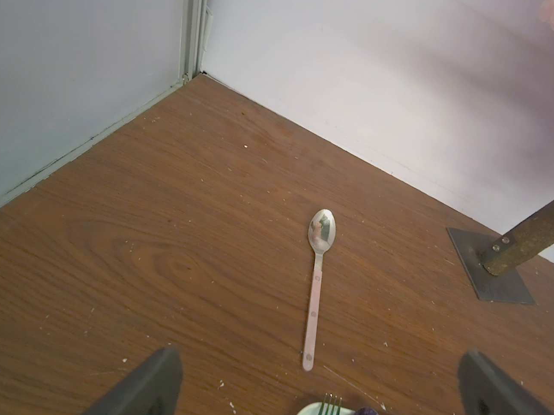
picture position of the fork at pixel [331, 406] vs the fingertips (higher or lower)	lower
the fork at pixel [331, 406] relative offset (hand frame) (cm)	right 2 / down 24 / forward 11
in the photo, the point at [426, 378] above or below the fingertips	below
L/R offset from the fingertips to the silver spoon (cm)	right 1
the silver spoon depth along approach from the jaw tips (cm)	30
